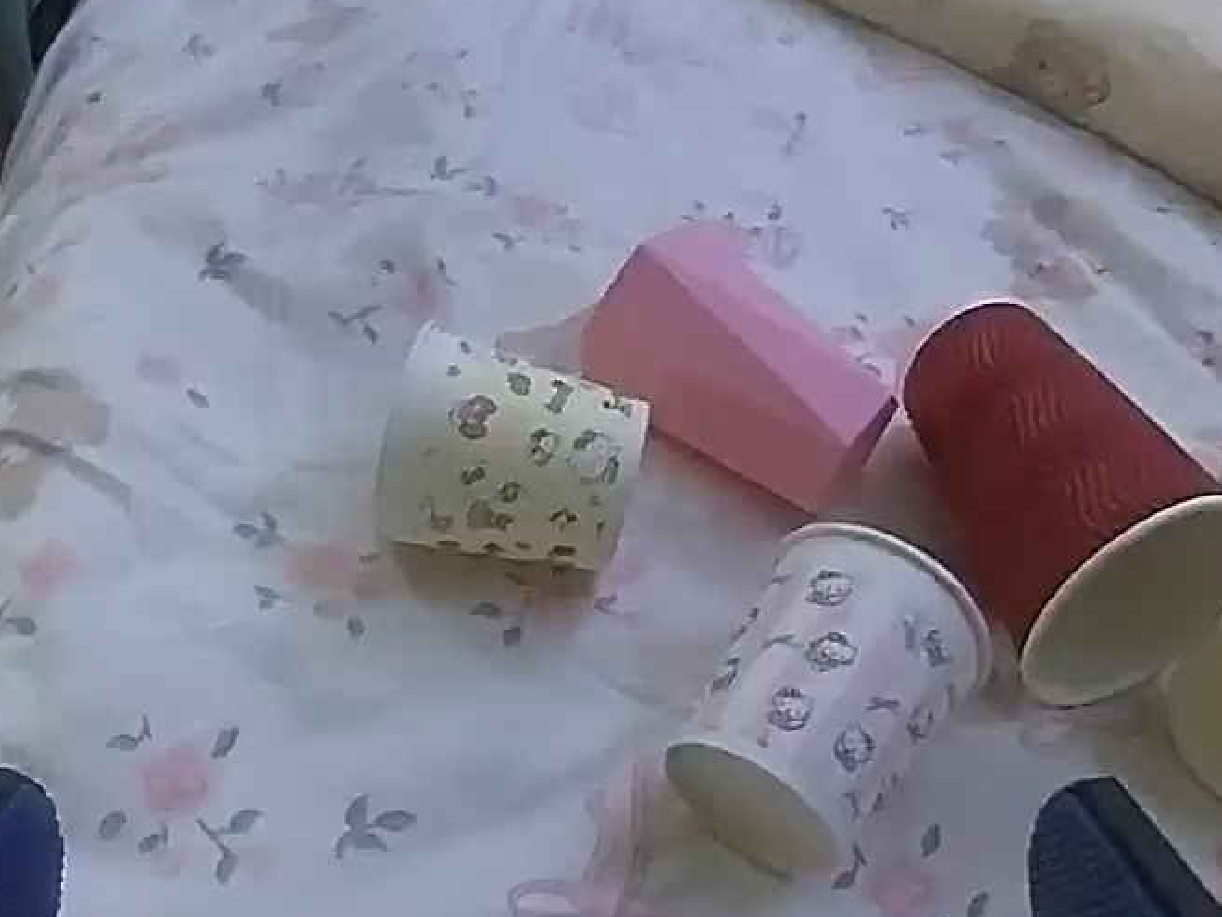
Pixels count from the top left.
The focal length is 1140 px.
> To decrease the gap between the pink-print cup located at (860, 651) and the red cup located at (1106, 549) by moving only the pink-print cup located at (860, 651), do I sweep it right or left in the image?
right
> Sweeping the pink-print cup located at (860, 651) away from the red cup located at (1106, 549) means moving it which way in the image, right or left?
left
